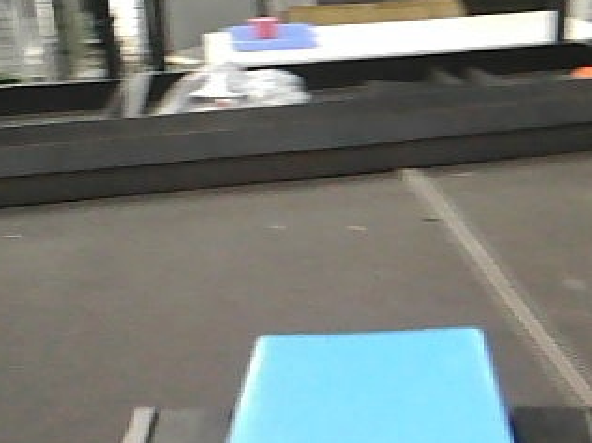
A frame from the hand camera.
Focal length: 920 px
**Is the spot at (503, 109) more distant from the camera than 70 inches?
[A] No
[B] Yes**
[A] No

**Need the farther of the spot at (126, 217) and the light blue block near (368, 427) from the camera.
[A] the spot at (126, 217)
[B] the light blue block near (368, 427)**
[A] the spot at (126, 217)

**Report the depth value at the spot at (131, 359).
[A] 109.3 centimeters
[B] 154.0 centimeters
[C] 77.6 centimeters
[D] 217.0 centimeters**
[C] 77.6 centimeters

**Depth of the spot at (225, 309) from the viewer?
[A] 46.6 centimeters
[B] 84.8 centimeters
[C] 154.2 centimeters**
[B] 84.8 centimeters

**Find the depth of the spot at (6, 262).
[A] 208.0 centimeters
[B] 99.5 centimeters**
[B] 99.5 centimeters

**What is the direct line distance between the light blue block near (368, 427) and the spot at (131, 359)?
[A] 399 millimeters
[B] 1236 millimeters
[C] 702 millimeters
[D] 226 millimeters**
[C] 702 millimeters

